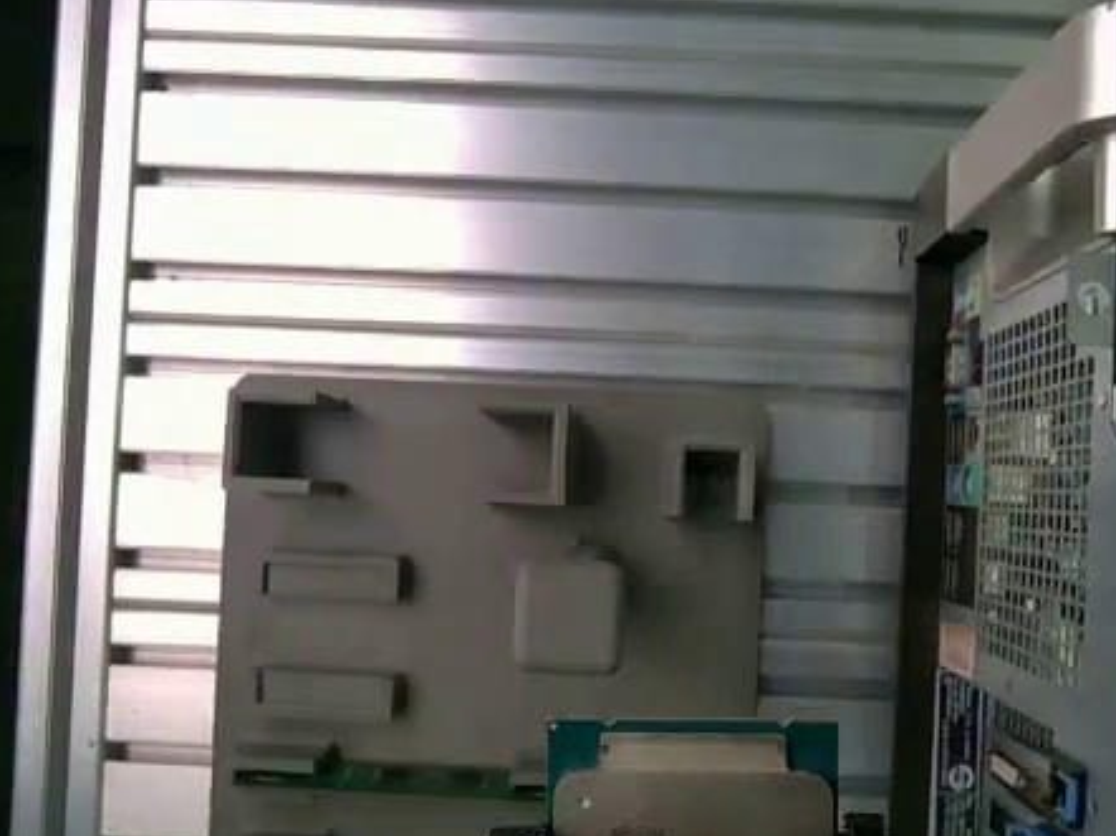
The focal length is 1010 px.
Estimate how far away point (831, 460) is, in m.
0.412
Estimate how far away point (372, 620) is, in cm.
40.4
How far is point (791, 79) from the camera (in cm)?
41.5
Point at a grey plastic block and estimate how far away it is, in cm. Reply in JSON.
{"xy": [465, 564], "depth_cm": 40.5}
